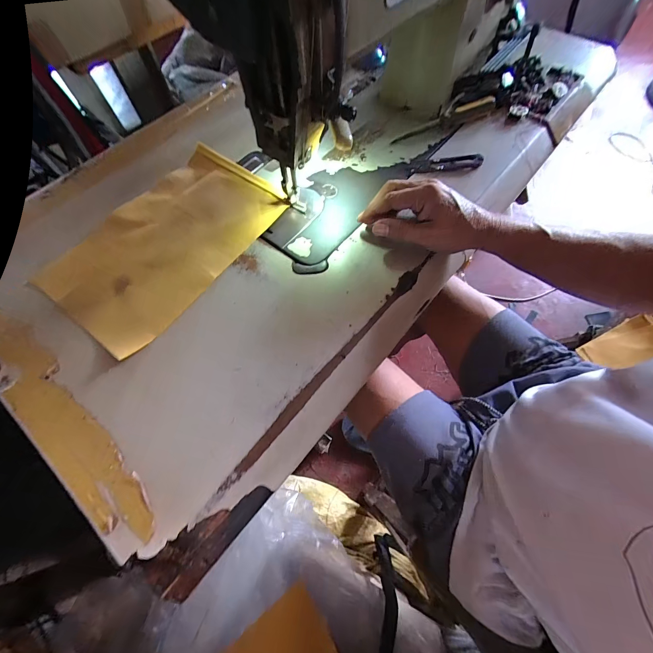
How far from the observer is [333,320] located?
0.335 m

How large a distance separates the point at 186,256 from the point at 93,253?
0.389 ft

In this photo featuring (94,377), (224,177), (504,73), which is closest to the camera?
(94,377)

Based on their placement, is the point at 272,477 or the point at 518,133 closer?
the point at 272,477

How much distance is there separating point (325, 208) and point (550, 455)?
1.186ft

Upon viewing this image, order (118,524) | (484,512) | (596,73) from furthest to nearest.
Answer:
1. (596,73)
2. (484,512)
3. (118,524)

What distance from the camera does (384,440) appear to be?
41.4 centimetres

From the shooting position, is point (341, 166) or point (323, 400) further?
point (341, 166)

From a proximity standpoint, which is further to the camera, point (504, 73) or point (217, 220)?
point (504, 73)

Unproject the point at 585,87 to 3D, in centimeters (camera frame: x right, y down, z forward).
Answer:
(43.4, -40.1, 51.1)

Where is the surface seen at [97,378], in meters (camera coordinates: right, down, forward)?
(-0.233, 0.052, 0.309)

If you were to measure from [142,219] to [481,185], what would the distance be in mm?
459

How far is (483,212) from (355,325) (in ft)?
0.613

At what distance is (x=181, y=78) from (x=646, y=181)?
2.510m

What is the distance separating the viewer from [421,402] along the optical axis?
1.441 feet

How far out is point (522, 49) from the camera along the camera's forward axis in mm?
477

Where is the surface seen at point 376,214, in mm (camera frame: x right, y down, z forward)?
(59, -131, 355)

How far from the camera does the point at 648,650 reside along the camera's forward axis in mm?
171

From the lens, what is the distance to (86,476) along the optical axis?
0.271m

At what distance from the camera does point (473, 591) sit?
0.347m

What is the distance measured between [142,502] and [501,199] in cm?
54.5

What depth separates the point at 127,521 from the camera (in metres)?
0.258

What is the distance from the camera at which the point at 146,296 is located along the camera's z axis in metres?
0.349
